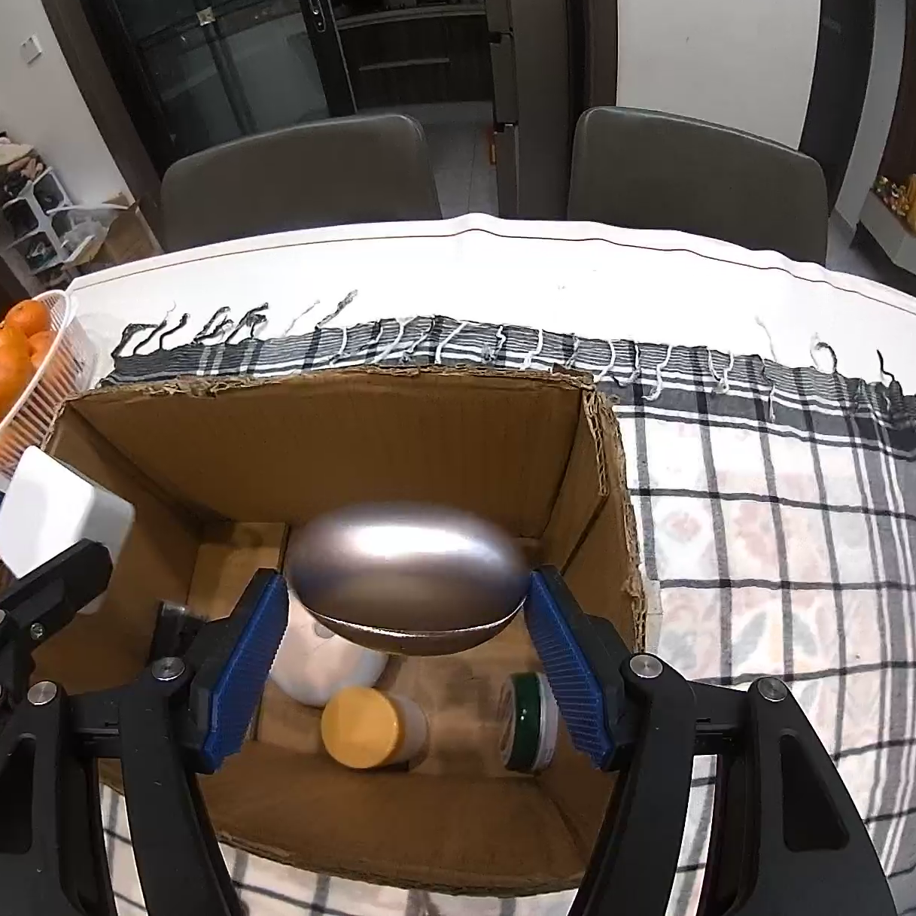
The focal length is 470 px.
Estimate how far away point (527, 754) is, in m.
0.163
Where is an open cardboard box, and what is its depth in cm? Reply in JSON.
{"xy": [323, 420], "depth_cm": 17.4}
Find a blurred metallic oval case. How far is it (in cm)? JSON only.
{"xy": [406, 578], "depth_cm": 10.3}
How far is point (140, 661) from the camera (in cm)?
22.0
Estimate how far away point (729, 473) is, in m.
0.263
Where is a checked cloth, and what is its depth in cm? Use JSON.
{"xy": [774, 540], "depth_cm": 23.3}
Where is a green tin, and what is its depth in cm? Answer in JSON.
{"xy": [530, 721], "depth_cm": 16.8}
